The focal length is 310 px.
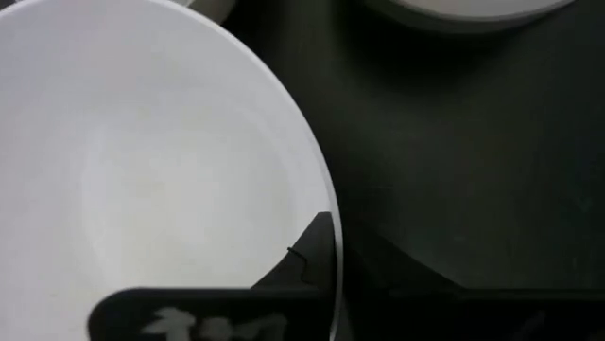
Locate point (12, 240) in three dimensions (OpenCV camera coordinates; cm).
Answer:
(-13.4, 3.1, 14.0)

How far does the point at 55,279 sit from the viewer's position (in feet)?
0.48

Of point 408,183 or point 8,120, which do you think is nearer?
point 8,120

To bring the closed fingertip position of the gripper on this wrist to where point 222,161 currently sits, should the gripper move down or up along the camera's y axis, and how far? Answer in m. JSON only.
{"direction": "up", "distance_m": 0.023}

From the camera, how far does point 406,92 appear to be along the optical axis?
207 millimetres

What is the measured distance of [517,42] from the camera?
194 millimetres

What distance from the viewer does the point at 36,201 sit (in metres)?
0.15

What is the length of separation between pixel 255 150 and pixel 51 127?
0.319ft

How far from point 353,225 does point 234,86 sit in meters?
0.07

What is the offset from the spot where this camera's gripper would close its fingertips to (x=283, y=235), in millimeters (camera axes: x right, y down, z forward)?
(-20, 11, 32)

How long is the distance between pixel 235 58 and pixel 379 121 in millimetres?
129

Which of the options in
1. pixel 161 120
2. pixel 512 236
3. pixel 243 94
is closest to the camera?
pixel 243 94

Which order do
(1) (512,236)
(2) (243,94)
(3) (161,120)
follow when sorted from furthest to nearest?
1. (1) (512,236)
2. (3) (161,120)
3. (2) (243,94)

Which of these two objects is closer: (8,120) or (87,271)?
(8,120)

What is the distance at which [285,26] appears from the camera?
221 mm

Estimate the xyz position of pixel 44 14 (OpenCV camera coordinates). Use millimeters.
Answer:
(-95, -58, 112)

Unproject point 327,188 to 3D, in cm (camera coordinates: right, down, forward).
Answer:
(0.8, 0.5, 10.0)

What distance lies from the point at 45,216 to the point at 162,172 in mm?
59

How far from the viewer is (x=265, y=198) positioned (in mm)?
142

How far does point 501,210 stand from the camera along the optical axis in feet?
0.65

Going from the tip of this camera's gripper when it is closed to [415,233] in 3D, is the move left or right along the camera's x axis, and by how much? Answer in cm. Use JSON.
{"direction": "right", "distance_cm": 6.5}

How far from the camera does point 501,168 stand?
198mm

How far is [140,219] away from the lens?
155mm

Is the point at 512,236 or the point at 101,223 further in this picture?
the point at 512,236

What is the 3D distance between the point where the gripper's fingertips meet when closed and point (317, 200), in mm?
11

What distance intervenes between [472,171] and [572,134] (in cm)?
6.3

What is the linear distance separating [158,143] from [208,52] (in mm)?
59
